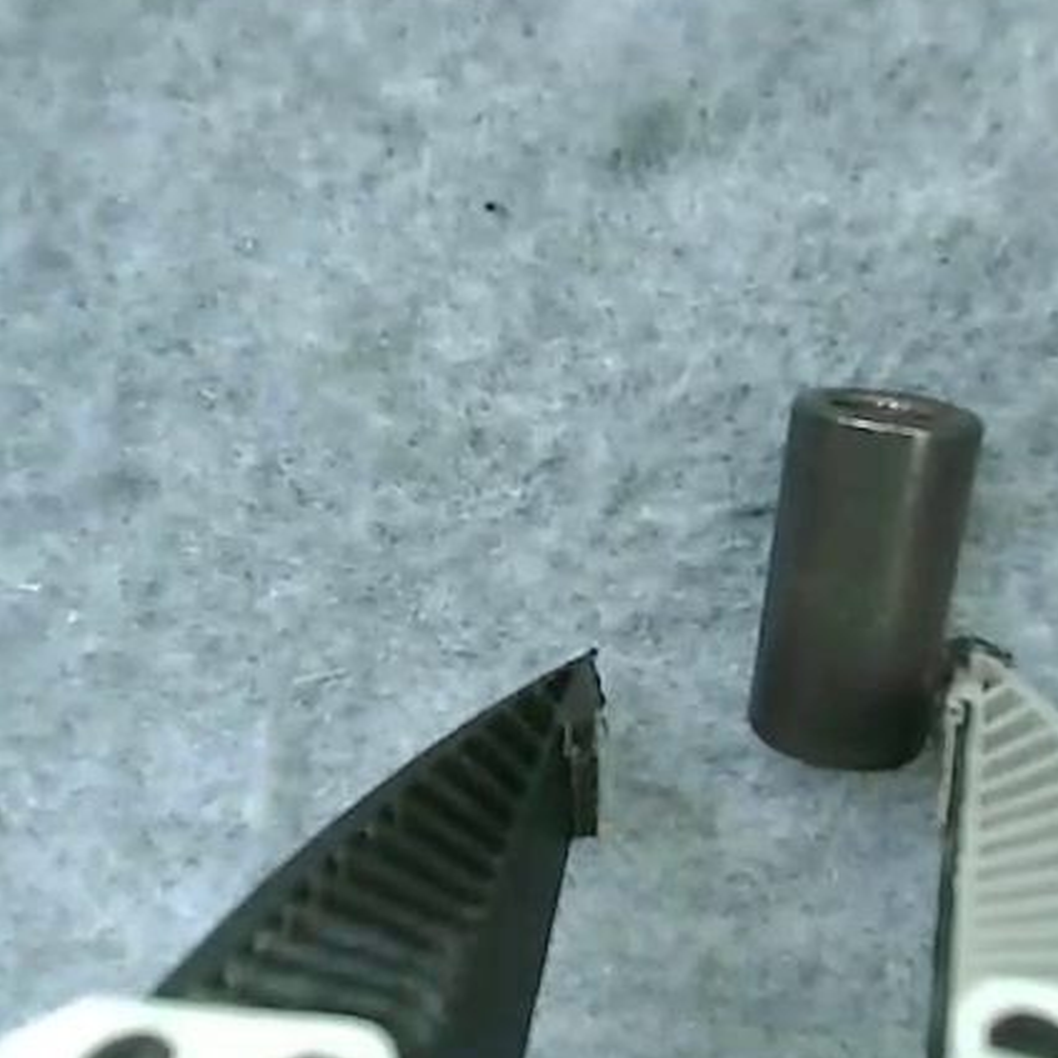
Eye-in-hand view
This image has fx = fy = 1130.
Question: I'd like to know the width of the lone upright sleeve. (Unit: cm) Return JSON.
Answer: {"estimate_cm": 2.1}

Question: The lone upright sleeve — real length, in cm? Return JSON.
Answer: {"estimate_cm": 4.3}

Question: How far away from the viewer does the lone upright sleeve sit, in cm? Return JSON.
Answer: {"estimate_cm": 12.4}

